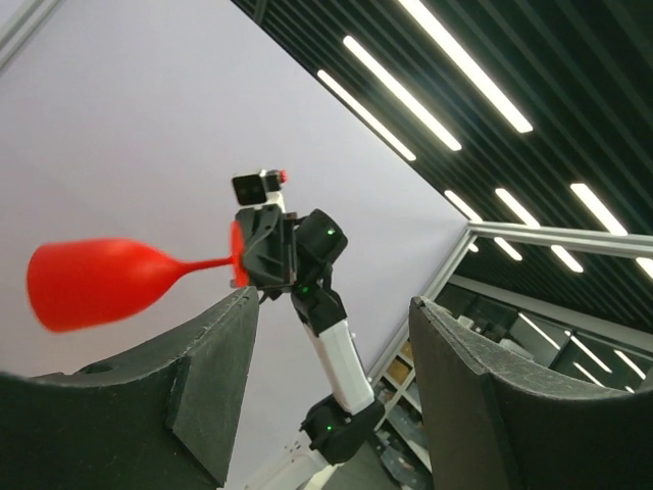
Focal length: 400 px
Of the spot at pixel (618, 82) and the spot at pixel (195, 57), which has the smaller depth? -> The spot at pixel (195, 57)
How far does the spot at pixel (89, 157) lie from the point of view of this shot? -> 0.78 m
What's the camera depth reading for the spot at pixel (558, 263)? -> 4.02 m
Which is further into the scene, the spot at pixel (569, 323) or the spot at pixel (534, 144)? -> The spot at pixel (569, 323)
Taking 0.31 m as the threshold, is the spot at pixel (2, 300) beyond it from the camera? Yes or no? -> Yes
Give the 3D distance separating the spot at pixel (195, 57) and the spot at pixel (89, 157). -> 0.29 m
